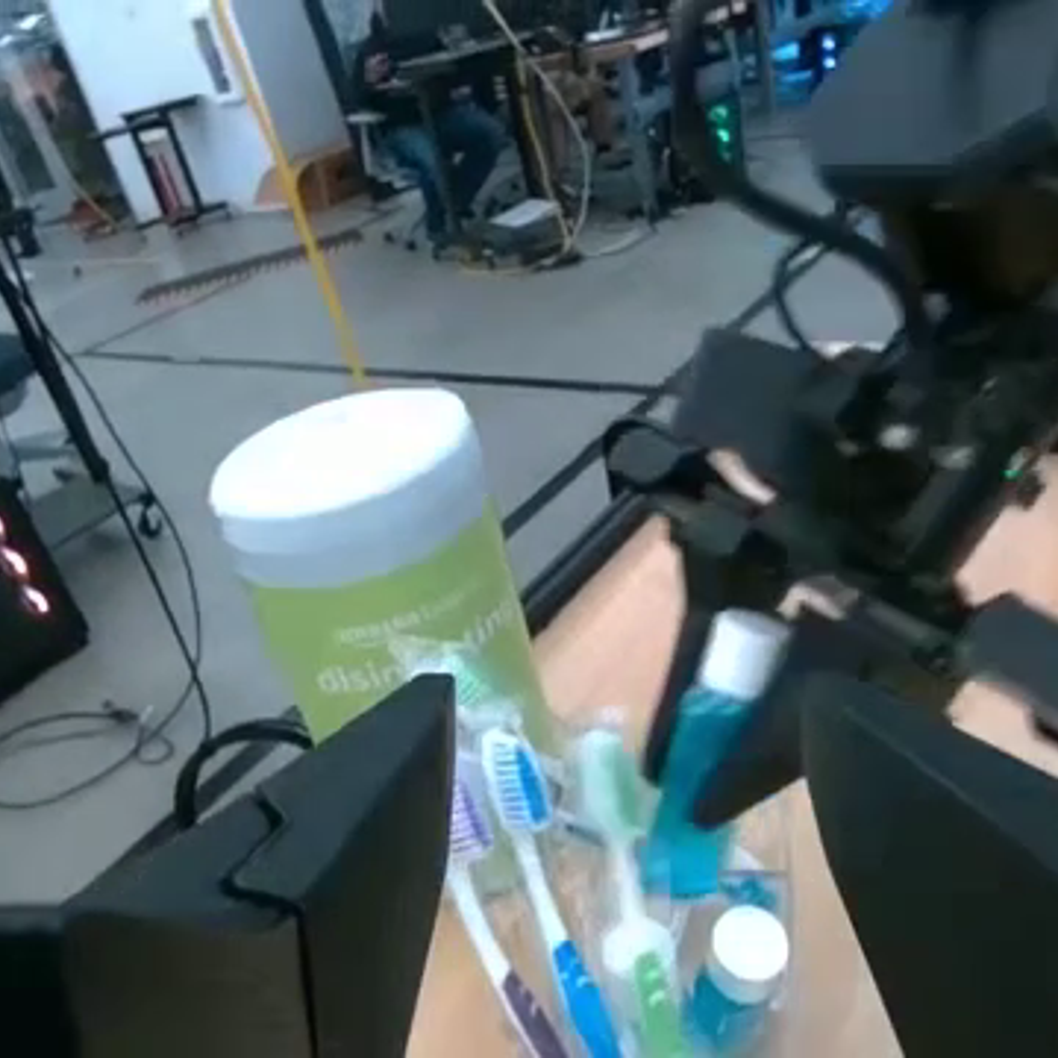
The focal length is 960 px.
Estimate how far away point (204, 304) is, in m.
5.164
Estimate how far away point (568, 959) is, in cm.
26.5
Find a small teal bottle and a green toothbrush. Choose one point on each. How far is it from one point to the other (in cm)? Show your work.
Small teal bottle: pixel (683, 853), depth ~ 28.9 cm
Green toothbrush: pixel (636, 944), depth ~ 27.5 cm
Difference across the image ~ 2.7 cm
Depth difference = 28.9 - 27.5 = 1.4 cm
Total distance = sqrt(difference across the image**2 + depth difference**2) = sqrt(2.7**2 + 1.4**2) = 3.0 cm
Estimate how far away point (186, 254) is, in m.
6.004
